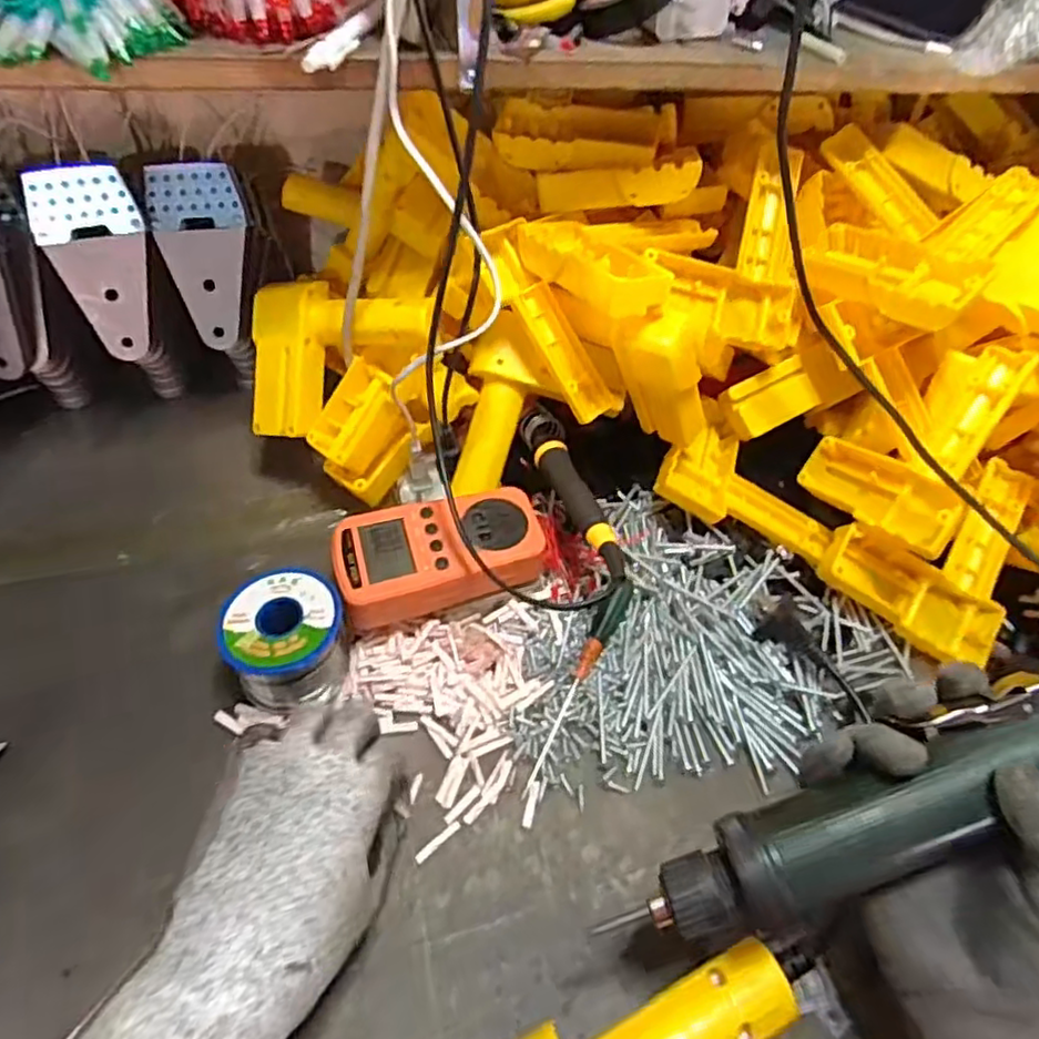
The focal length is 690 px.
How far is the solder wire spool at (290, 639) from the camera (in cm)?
41.1
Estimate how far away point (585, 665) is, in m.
0.424
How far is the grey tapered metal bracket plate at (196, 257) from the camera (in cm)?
53.2
